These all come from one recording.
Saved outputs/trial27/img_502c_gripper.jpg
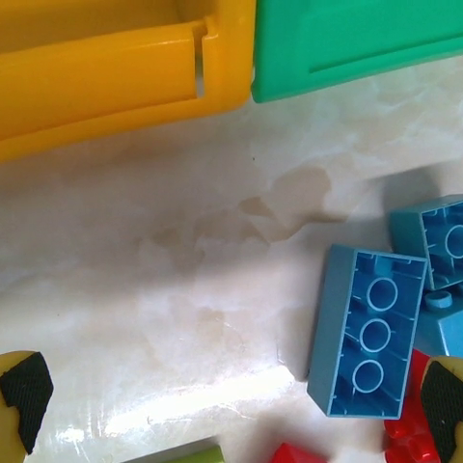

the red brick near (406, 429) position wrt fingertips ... 7.2 centimetres to the right, 7.0 centimetres down and 3.6 centimetres forward
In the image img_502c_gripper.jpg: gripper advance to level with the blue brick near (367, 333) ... 4.7 centimetres
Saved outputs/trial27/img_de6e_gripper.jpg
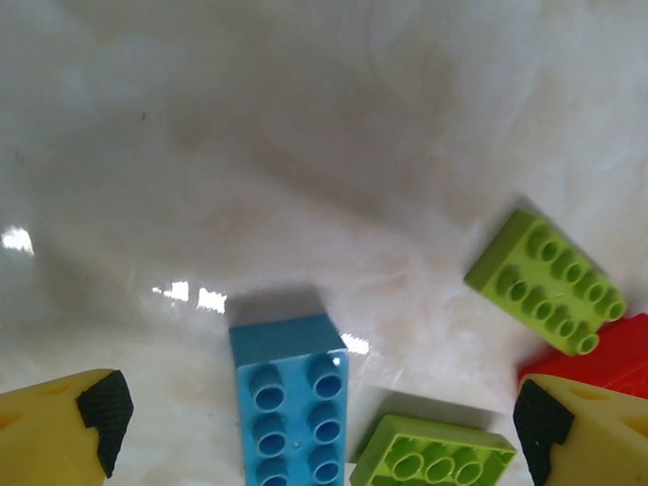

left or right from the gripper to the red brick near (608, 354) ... Right
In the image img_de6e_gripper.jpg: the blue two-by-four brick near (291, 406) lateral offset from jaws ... 0.8 centimetres to the left
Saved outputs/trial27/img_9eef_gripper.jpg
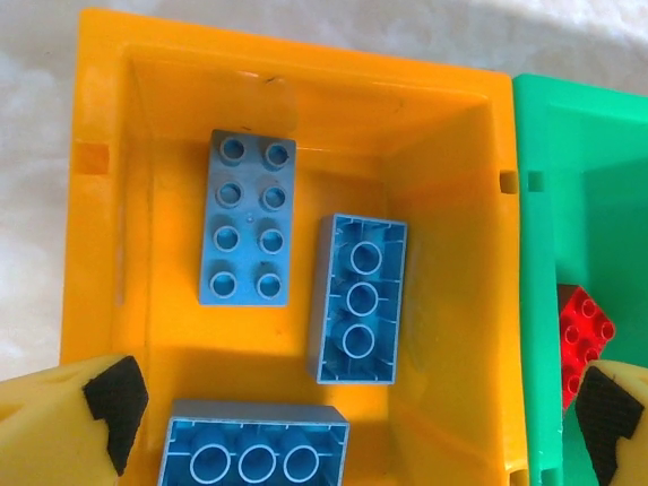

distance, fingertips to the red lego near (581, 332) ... 15.8 centimetres
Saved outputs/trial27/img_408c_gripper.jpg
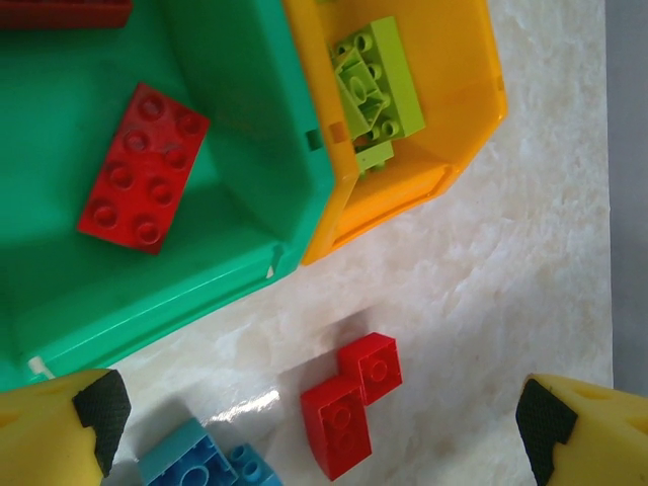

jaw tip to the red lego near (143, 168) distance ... 11.7 centimetres
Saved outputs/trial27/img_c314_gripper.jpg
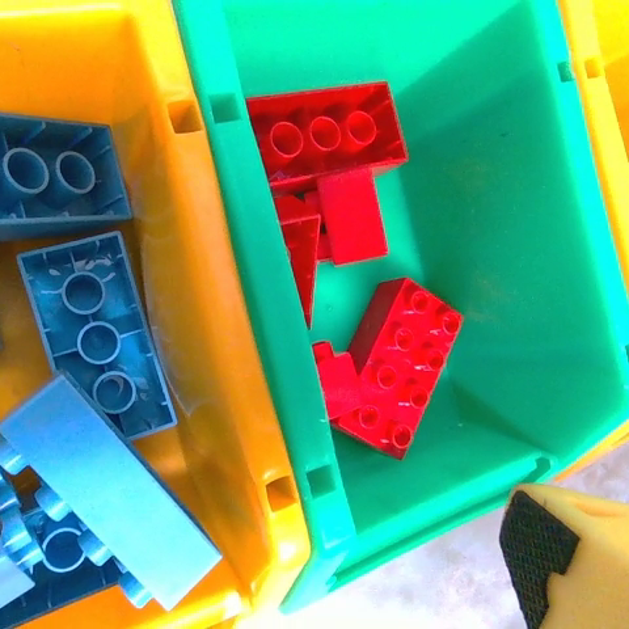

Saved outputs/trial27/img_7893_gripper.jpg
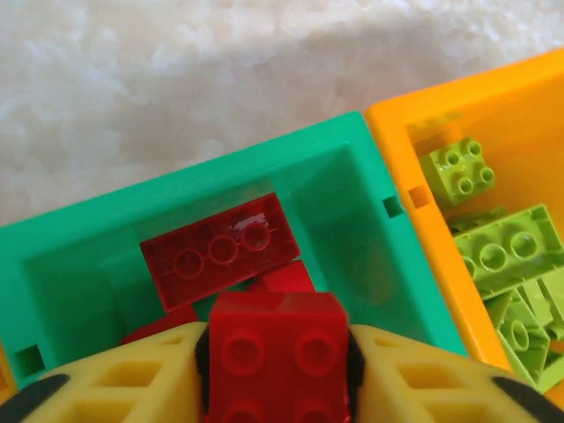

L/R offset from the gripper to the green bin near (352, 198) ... 2.7 centimetres to the right
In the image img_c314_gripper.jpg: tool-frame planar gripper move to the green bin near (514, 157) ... 9.0 centimetres to the right and 4.5 centimetres up
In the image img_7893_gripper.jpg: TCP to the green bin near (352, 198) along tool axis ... 4.7 centimetres
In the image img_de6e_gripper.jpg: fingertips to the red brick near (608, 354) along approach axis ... 5.3 centimetres
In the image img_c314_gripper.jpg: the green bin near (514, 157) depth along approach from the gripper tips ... 11.0 centimetres
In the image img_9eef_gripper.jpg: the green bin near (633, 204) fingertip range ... 18.8 centimetres
